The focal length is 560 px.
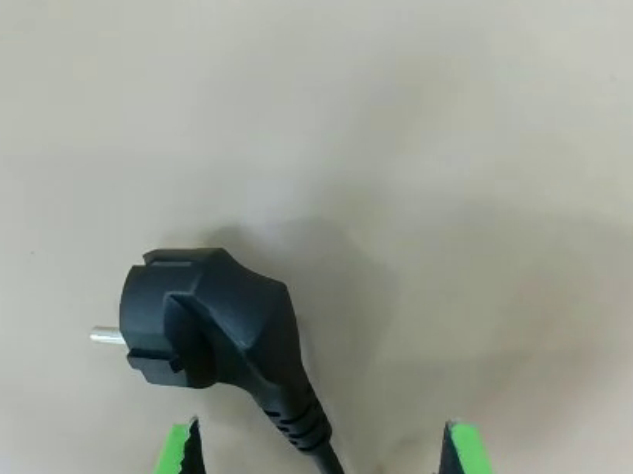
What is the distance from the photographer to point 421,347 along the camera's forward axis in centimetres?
16.0

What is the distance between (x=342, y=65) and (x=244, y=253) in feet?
0.192

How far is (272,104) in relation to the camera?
14.8 cm

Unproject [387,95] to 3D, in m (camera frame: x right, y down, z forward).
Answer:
(0.019, -0.038, 0.147)

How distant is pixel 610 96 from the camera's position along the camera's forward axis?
0.467 feet

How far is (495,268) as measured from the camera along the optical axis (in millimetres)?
154

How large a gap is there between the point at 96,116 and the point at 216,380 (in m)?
0.082

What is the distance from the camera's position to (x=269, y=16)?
144 mm

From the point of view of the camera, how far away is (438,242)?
0.504 feet

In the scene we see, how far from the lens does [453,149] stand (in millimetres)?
148

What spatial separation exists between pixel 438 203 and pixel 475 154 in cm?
1.7

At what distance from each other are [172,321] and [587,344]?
0.121 m

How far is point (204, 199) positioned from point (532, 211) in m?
0.092

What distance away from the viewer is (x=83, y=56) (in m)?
0.147

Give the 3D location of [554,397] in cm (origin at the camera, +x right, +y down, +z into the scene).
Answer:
(7.5, 4.9, 16.1)

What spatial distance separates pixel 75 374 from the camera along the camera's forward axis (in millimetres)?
168

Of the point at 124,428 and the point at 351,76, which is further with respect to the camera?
the point at 124,428

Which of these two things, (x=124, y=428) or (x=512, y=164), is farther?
(x=124, y=428)

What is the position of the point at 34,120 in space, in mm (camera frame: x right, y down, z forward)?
(-84, -37, 152)

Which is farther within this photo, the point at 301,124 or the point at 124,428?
the point at 124,428

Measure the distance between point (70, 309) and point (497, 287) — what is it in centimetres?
12.9
